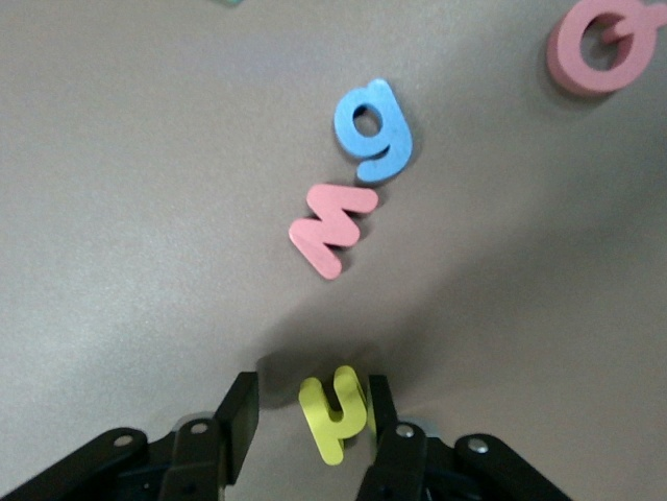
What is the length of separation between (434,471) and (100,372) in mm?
135

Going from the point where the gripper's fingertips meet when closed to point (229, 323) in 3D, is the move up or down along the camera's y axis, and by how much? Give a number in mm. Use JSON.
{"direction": "up", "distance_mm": 35}

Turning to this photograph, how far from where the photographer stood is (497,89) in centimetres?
14.7

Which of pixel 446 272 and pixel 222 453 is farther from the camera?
pixel 446 272

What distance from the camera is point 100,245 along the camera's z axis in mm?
157

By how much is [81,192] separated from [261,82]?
81 millimetres

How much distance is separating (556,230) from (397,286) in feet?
0.208

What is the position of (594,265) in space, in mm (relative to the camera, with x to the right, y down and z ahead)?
(99, 4, 153)

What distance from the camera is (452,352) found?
0.519ft

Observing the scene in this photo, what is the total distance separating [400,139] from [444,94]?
25mm

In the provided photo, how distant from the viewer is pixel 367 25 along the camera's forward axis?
0.478 feet

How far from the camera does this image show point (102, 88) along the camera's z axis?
0.150 m

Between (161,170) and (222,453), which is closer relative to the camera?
(222,453)

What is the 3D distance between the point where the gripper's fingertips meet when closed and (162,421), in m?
0.062

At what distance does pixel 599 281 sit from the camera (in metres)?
0.154

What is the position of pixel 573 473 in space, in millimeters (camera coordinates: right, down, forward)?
(96, 89, 163)

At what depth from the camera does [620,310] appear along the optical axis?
15.5cm

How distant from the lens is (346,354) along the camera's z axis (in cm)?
15.9

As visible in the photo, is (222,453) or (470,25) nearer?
(222,453)

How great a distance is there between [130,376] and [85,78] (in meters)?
0.116

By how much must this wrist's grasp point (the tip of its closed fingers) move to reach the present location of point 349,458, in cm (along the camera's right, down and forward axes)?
(1.6, 2.1, 0.0)

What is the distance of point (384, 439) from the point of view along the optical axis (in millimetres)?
112

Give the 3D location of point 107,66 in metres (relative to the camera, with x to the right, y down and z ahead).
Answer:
(-0.085, -0.070, 0.149)

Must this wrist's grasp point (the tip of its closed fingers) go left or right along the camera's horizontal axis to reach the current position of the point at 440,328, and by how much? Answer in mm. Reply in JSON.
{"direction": "right", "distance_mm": 51}

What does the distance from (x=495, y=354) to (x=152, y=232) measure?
0.466ft
